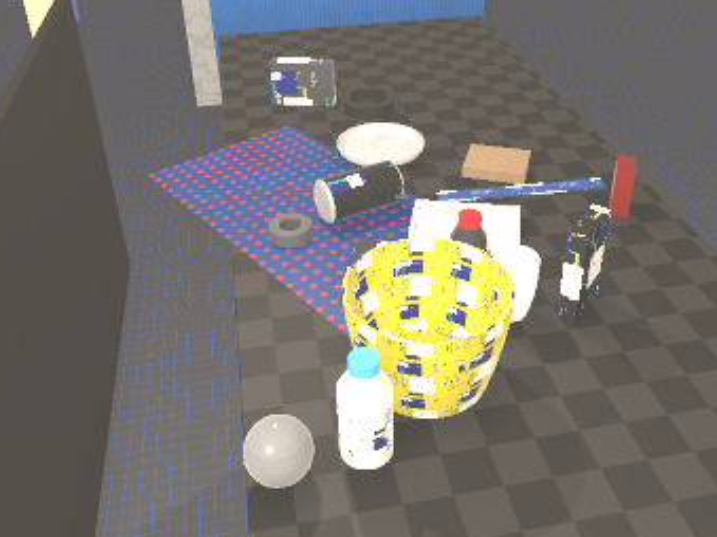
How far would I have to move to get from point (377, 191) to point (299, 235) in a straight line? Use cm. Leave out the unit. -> 13.4
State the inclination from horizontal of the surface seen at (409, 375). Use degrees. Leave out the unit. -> 81
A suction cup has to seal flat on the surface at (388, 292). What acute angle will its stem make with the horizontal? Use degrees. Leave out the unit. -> 10
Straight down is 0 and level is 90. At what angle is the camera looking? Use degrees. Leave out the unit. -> 54
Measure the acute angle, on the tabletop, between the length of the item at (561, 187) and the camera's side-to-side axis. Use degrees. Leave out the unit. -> 7
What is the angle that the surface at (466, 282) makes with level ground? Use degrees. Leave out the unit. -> 81
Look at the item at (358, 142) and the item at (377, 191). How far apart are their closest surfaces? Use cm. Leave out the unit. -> 5.8
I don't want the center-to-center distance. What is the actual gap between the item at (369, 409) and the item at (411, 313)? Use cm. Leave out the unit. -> 1.1
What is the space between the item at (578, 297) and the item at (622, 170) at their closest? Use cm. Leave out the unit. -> 19.0
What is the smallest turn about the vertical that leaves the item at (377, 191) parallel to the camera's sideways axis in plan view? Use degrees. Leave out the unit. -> 28
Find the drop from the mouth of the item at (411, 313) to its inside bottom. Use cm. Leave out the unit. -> 11.8
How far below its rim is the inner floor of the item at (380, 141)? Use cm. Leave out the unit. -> 1.5
